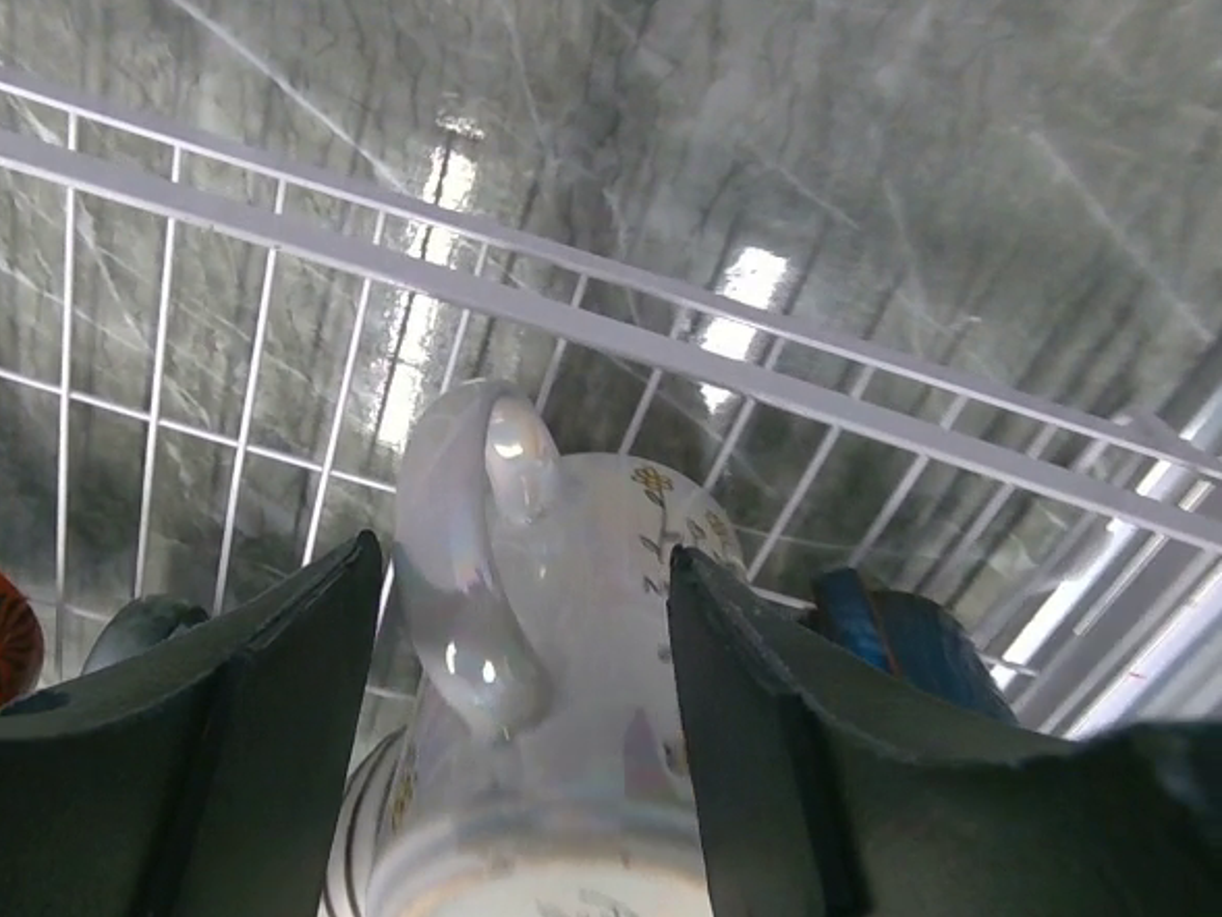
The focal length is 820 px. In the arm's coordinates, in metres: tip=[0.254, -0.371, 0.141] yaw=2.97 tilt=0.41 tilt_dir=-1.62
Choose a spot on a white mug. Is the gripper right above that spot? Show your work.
White mug: at (532, 810)
Where the gripper would land: (523, 558)
Error right in the image: about 0.004 m
Error up in the image: about -0.029 m
Image right, in the arm's axes = (cos(yaw), sin(yaw)) = (cos(2.97), sin(2.97)) = (-0.985, 0.171)
Image up, in the arm's axes = (-sin(yaw), cos(yaw)) = (-0.171, -0.985)
Move = error right * image right + error up * image up = 0.004 * (-0.985, 0.171) + (-0.029) * (-0.171, -0.985) = (0.001, 0.029) m
New position = tip + move = (0.254, -0.371) + (0.001, 0.029) = (0.255, -0.342) m
Length of the move = sqrt(0.001^2 + 0.029^2) = 0.029 m
Lined up (within 0.02 m)? 0.029 >= 0.02, so no
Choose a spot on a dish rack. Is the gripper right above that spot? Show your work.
Dish rack: at (1113, 592)
Where the gripper would land: (523, 558)
Error right in the image: about 0.201 m
Error up in the image: about -0.089 m
Image right, in the arm's axes = (cos(yaw), sin(yaw)) = (cos(2.97), sin(2.97)) = (-0.985, 0.171)
Image up, in the arm's axes = (-sin(yaw), cos(yaw)) = (-0.171, -0.985)
Move = error right * image right + error up * image up = 0.201 * (-0.985, 0.171) + (-0.089) * (-0.171, -0.985) = (-0.183, 0.122) m
New position = tip + move = (0.254, -0.371) + (-0.183, 0.122) = (0.071, -0.249) m
Length of the move = sqrt((-0.183)^2 + 0.122^2) = 0.220 m
Lined up (within 0.02 m)? 0.220 >= 0.02, so no
